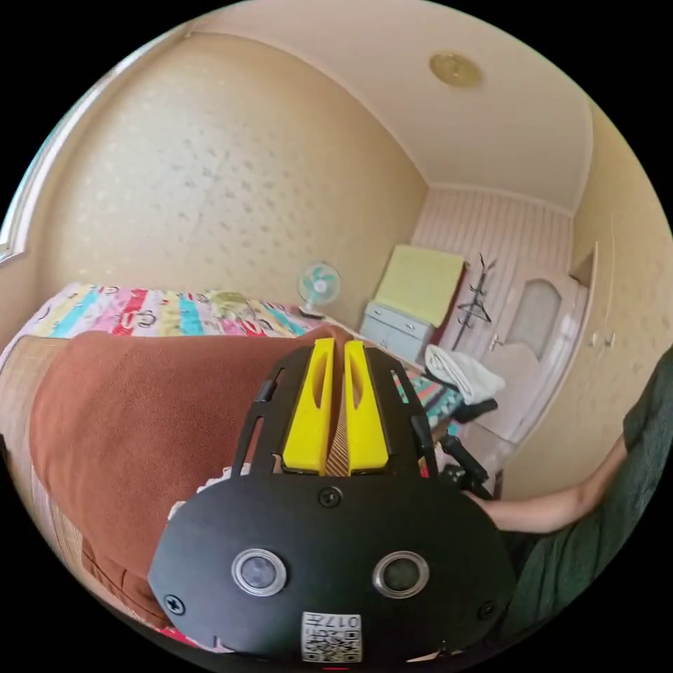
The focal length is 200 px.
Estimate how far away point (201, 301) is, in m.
1.372
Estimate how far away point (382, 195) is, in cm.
233.0
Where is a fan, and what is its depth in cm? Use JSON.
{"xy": [319, 284], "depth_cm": 192.0}
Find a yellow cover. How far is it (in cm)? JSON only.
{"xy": [421, 284], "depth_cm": 265.9}
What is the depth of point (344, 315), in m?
2.880
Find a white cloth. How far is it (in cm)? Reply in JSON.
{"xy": [473, 379], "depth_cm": 87.8}
